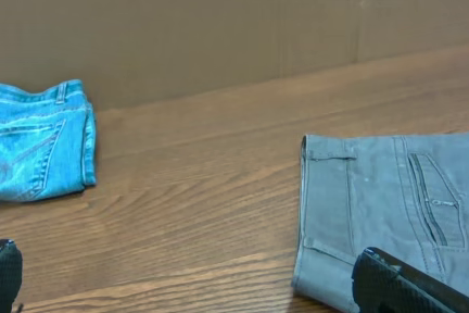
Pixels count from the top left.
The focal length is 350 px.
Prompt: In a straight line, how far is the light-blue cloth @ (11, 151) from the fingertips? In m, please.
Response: Close to 0.427 meters.

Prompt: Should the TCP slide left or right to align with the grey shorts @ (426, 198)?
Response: Right for the grey shorts @ (426, 198).

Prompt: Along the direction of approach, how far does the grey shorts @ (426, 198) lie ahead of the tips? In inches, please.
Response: Something like 7.9 inches.

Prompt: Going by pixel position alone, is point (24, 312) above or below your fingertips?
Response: Point (24, 312) appears below the fingertips in the photo.

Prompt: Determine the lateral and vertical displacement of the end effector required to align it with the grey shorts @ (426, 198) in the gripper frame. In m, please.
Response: The alignment correction needed for the grey shorts @ (426, 198) in the gripper's own frame is 0.223 meters to the right and 0.126 meters down.

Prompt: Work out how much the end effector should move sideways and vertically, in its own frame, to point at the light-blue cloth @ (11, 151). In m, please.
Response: Move 0.232 meters to the left and 0.146 meters down.

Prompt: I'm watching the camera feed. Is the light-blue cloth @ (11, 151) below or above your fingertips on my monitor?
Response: In the image, the light-blue cloth @ (11, 151) is above the fingertips.

